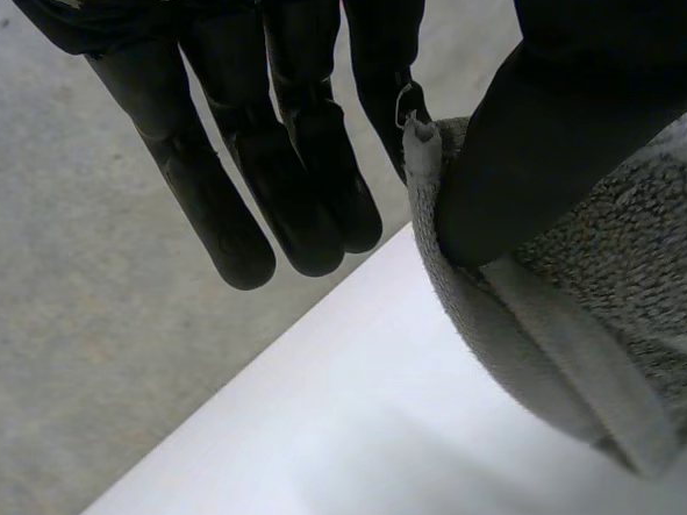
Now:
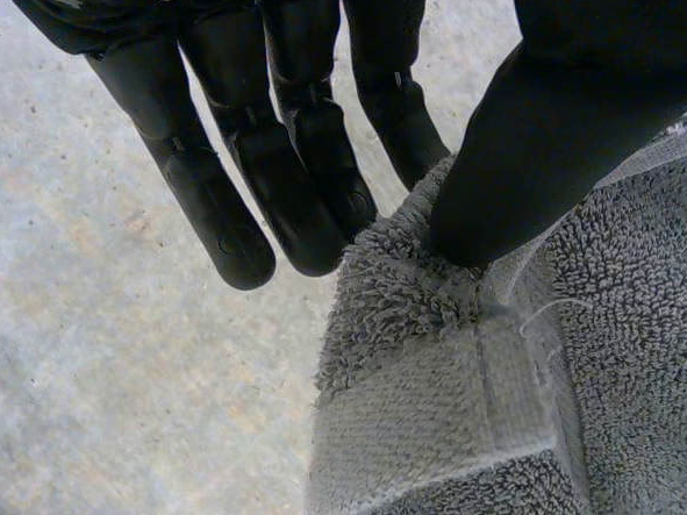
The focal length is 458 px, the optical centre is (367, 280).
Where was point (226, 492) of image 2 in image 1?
[72, 418]
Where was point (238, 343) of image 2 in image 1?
[87, 276]
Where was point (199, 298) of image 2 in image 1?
[42, 228]
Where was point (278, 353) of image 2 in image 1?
[130, 288]
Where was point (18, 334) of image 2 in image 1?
out of view
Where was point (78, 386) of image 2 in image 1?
out of view
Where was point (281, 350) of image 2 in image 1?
[134, 285]
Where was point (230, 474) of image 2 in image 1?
[77, 402]
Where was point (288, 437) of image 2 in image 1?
[139, 367]
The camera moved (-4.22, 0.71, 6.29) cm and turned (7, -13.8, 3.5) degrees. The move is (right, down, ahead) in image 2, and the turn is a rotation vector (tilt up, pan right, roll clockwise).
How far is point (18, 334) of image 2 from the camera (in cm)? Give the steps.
In image 1: out of view, so can't triangulate
Depth by eye ≈ 50.7 cm
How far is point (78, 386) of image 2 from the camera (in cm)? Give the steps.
In image 1: out of view, so can't triangulate
Depth by eye ≈ 51.8 cm
